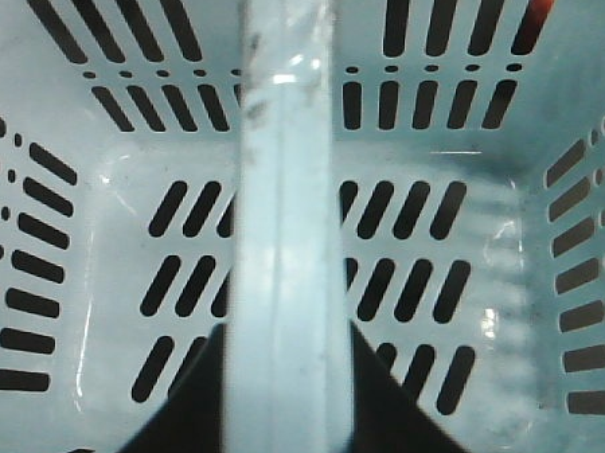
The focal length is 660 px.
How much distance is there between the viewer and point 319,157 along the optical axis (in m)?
0.090

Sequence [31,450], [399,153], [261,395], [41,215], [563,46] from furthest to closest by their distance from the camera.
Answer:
[399,153], [41,215], [31,450], [563,46], [261,395]

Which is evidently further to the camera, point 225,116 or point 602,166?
point 225,116

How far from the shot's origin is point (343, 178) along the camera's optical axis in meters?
0.342

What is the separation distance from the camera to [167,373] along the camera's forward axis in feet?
1.051

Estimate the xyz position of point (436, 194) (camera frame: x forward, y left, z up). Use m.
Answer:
(0.335, -0.067, 0.016)

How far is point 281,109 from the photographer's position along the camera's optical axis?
0.093 metres

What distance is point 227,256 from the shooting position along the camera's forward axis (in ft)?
1.096

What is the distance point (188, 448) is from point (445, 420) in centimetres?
24.9

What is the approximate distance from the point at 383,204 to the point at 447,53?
92mm

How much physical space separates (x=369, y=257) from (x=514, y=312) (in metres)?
0.072

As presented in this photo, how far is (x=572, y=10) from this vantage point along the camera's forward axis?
233 mm

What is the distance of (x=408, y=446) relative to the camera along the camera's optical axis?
78 millimetres

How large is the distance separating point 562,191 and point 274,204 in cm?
23.6

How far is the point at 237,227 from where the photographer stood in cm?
8.4

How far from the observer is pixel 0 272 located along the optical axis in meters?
0.285

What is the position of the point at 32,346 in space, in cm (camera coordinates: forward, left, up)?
(30.7, 12.5, -5.5)

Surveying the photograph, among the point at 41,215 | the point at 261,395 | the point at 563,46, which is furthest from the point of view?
the point at 41,215

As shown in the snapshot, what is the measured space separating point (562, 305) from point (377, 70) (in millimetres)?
129

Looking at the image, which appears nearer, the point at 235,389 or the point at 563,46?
the point at 235,389

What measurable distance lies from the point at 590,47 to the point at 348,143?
131mm

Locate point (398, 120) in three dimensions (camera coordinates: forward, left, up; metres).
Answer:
(0.321, -0.046, 0.051)

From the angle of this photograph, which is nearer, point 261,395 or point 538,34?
point 261,395
